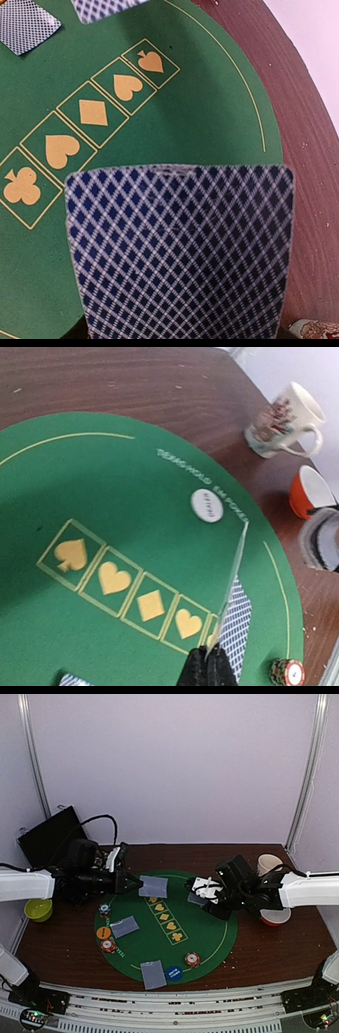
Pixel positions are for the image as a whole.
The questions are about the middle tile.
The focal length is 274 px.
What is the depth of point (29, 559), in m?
0.203
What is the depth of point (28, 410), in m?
0.257
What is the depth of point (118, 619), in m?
0.230
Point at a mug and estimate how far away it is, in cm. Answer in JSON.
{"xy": [284, 421], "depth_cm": 44.0}
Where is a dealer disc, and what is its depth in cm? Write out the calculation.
Location: (206, 506)
Opposite edges: (193, 492), (220, 519)
Apparent size = √((220 - 193)² + (519 - 492)²) = 38 px
Actual size ≈ 5.0 cm
Depth = focal length · actual size / apparent size = 274 · 5.0 / 38 = 36.1 cm
